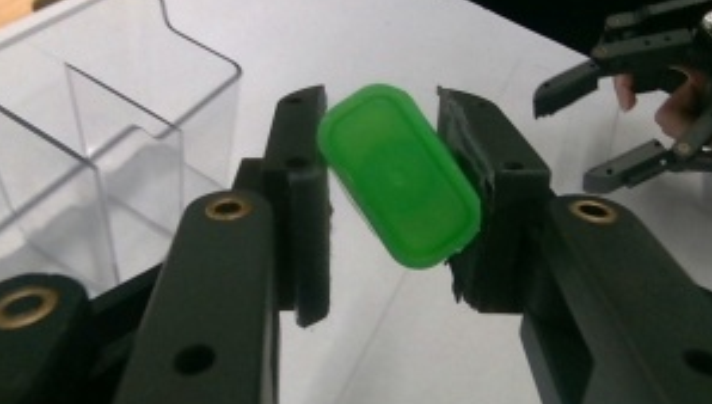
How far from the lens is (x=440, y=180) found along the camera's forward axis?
0.09 m

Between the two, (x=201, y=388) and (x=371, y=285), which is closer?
(x=201, y=388)

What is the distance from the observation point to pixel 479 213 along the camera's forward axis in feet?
0.29

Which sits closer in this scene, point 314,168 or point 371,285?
point 314,168

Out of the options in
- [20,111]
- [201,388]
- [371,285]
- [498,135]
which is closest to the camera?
[201,388]

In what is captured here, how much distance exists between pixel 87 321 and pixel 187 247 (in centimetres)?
1.5

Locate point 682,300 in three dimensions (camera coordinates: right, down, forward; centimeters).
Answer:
(4.0, 1.2, 6.4)

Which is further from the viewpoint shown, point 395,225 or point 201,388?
point 395,225

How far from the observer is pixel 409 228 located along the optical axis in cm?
8.7

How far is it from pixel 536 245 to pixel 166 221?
0.20 metres

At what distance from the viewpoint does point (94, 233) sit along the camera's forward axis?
0.19 metres

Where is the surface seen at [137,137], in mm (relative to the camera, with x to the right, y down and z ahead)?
(-79, -23, 185)

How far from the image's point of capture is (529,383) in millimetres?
258

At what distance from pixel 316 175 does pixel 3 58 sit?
0.17 meters

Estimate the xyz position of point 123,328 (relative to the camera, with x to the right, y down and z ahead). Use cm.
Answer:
(-3.3, 1.8, 7.4)

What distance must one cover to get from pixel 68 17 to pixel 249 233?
179mm

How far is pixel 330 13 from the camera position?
0.42m

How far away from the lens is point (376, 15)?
1.430 feet

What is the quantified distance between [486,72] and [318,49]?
13.9cm

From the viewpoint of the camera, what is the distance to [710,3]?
0.28 m

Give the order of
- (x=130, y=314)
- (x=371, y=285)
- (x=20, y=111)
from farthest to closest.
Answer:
1. (x=371, y=285)
2. (x=20, y=111)
3. (x=130, y=314)

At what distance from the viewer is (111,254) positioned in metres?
0.21

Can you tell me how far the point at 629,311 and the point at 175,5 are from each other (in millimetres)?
393
